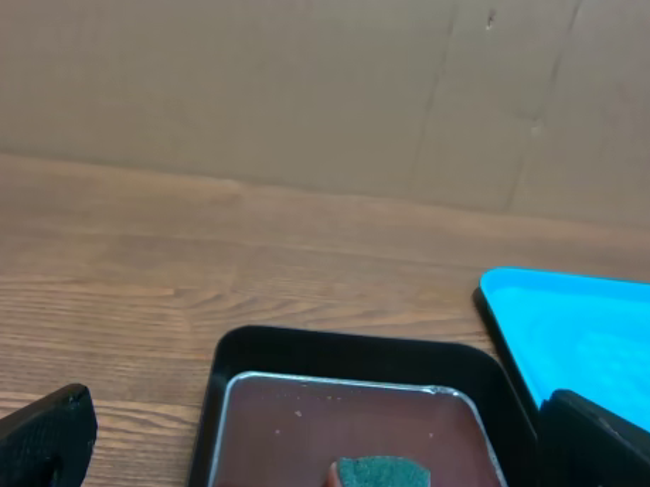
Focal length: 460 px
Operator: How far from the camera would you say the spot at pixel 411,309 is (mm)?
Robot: 417 mm.
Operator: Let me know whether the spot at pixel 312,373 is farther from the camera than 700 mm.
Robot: No.
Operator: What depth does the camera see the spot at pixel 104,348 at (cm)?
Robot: 32.1 cm.
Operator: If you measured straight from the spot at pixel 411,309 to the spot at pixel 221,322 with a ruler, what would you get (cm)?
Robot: 16.9 cm.
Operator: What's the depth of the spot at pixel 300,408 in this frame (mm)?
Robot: 297 mm.
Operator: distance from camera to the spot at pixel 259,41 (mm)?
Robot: 540 mm.
